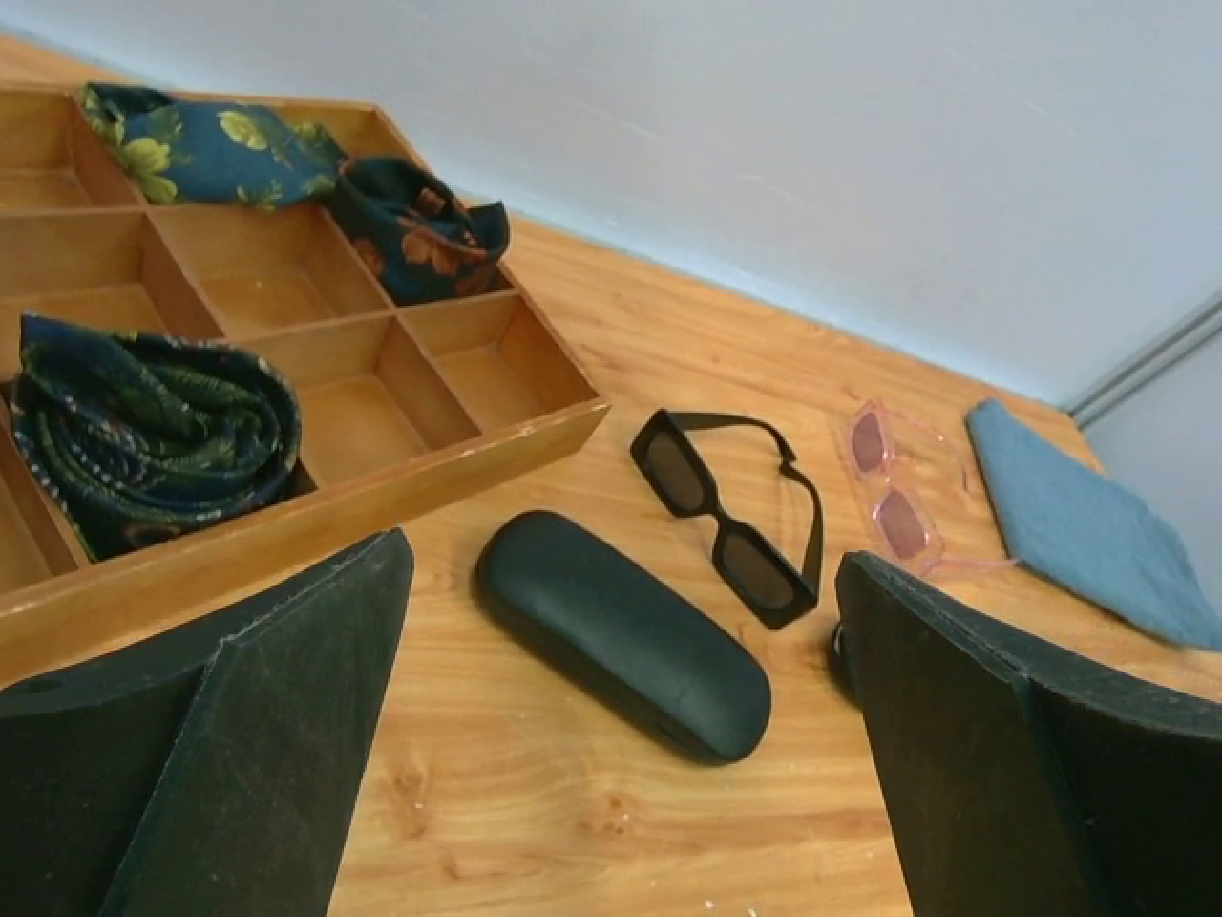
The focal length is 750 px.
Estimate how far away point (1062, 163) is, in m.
0.634
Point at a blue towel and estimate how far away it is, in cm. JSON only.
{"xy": [1079, 530], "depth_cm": 68.0}
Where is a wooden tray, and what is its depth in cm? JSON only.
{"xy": [434, 402], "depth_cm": 37.6}
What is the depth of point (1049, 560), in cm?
62.0
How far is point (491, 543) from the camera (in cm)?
35.3
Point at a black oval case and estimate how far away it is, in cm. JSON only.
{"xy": [579, 602], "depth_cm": 34.4}
